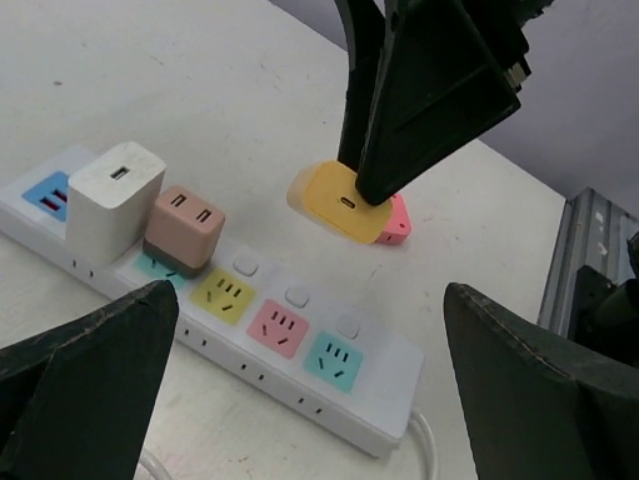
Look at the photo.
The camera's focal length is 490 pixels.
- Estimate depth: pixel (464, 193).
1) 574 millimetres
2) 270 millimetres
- 1
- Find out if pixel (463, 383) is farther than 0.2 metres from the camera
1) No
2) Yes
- 1
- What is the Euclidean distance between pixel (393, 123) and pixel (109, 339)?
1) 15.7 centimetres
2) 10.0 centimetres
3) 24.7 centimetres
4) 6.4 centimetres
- 1
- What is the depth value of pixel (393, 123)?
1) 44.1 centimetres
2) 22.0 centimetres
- 2
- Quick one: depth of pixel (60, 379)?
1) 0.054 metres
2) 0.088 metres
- 2
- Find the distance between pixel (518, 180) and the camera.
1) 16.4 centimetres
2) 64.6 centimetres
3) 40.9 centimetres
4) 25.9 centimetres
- 2
